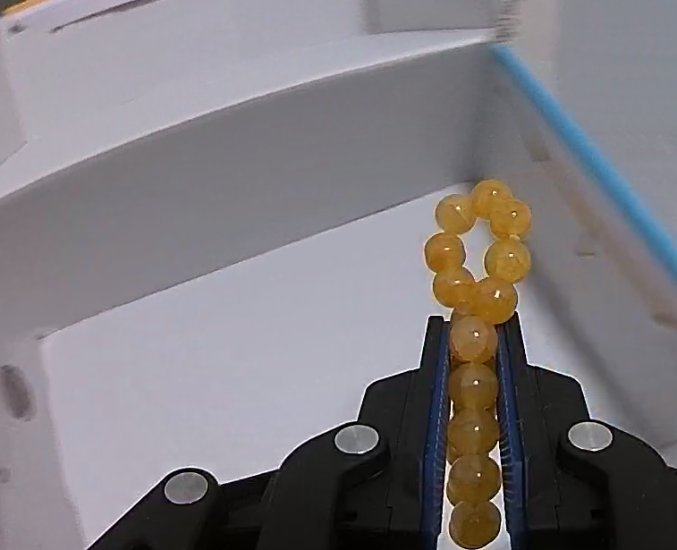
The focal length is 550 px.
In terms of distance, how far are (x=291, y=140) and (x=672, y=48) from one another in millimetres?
422

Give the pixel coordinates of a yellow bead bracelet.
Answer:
(475, 251)

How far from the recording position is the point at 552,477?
0.238 feet

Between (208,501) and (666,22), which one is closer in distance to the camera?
(208,501)

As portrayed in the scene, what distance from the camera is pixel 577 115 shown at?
15.82 inches

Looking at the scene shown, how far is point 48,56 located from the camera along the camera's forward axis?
41.5cm

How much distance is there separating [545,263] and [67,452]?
0.323 m

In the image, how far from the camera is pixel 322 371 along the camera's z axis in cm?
31.7

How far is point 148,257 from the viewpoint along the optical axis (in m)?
0.322

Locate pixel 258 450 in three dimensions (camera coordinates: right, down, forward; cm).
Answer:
(-4.8, 9.8, 29.7)

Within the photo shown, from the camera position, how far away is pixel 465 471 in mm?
109

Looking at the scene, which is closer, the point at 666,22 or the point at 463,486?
the point at 463,486

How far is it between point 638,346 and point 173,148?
25.7 cm

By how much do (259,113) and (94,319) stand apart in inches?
7.33

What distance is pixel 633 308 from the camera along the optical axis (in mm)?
242

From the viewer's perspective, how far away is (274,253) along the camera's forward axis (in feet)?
1.179

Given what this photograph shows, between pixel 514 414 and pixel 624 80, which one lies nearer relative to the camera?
pixel 514 414

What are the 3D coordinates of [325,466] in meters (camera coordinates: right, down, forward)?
(-0.003, 0.028, 0.078)

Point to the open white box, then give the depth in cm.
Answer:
(261, 189), 31.3 cm
